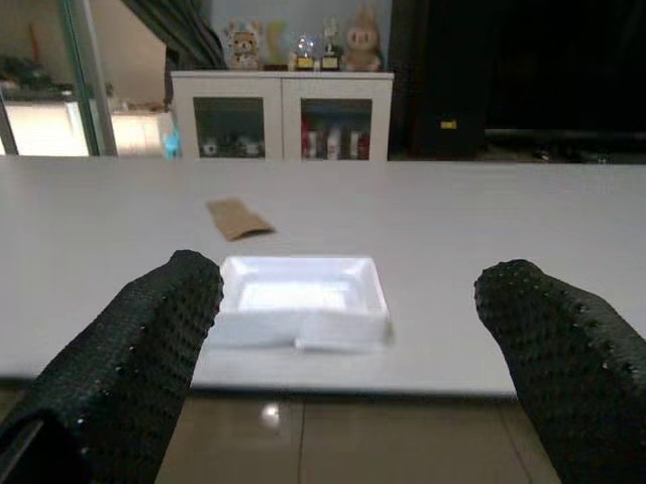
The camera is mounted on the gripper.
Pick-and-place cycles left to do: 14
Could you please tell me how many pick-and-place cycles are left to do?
There are 14 pick-and-place cycles left to do.

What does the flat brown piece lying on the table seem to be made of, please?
It seems to be made of cardboard or thick paper.

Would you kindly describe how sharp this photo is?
The photo is rather soft and blurry, with few crisp details.

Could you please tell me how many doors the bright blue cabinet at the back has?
The cabinet is white, with two doors.

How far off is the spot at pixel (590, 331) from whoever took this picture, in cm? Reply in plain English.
About 6.9cm.

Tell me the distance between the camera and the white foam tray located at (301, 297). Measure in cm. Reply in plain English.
I'd estimate 38.7cm.

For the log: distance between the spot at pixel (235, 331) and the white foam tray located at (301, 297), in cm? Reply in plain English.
Estimated: 8.9cm.

